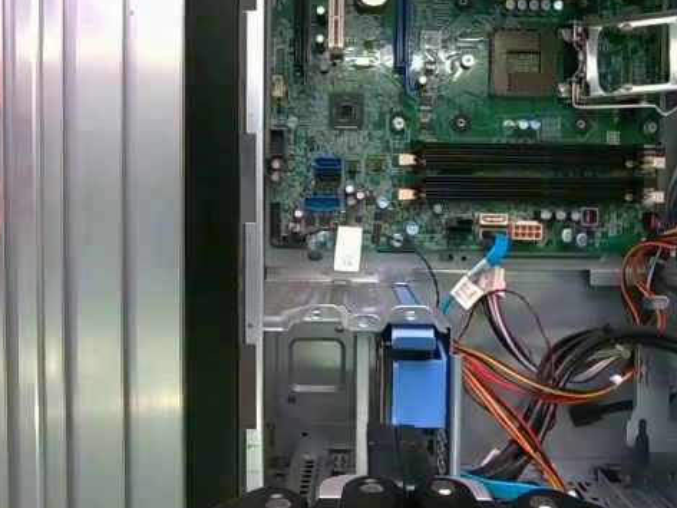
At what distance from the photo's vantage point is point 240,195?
20.4 cm

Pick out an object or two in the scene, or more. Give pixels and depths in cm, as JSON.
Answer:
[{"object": "disk", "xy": [419, 381], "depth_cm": 22.0}]

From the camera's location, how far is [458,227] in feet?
1.129

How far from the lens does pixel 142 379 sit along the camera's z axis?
389mm

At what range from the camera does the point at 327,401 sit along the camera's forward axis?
15.01 inches

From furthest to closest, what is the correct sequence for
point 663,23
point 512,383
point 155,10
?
point 155,10 → point 663,23 → point 512,383

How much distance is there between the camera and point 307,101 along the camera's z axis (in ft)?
1.151

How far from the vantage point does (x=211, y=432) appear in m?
0.208

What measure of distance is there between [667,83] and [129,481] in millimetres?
428

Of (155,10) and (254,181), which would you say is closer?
(254,181)

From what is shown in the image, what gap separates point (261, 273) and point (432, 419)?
8.7 cm

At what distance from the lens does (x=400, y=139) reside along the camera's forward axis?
0.351m

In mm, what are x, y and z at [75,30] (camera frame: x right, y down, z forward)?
(-174, -147, 371)

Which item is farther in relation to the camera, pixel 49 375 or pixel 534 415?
pixel 49 375

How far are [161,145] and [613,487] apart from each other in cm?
36.5

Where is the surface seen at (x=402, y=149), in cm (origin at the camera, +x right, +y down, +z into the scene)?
(4.0, -6.5, 35.2)

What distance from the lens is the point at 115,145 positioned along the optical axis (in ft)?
1.236

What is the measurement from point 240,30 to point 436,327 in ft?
0.432
